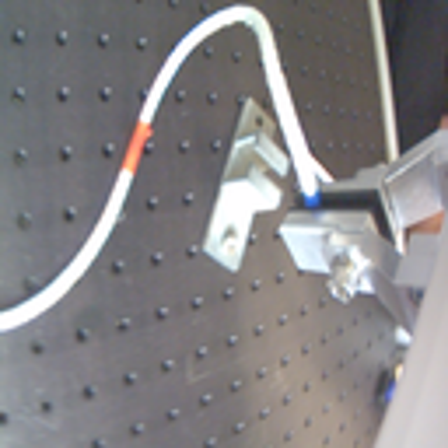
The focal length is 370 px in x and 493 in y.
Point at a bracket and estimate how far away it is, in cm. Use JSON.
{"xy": [246, 176], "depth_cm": 22.5}
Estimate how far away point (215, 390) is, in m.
0.238
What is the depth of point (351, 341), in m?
0.332
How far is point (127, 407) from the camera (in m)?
0.201
